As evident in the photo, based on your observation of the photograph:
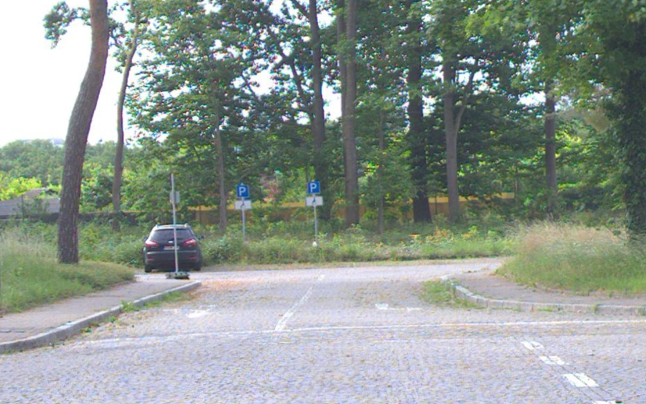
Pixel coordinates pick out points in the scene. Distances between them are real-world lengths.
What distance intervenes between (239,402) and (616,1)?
21134 mm

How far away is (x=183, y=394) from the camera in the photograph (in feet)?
66.1

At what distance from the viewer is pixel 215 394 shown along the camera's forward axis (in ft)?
65.9

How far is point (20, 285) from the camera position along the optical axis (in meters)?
41.1

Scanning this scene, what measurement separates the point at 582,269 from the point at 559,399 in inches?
989

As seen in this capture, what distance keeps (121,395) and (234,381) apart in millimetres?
1484

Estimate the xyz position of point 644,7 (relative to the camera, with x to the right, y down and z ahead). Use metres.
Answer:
(5.17, -3.10, 38.58)

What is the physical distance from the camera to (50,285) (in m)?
42.8

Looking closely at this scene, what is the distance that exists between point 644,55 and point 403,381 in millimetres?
21479

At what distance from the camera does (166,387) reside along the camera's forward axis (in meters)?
21.0

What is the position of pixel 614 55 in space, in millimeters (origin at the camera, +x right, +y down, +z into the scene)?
(4985, -2495, 41142)

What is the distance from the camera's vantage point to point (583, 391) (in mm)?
19342

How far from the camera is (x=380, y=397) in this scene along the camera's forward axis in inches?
763

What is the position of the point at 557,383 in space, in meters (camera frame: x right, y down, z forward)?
(1.94, 1.50, 19.92)

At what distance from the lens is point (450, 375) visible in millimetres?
21591

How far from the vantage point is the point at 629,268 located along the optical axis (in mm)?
40296
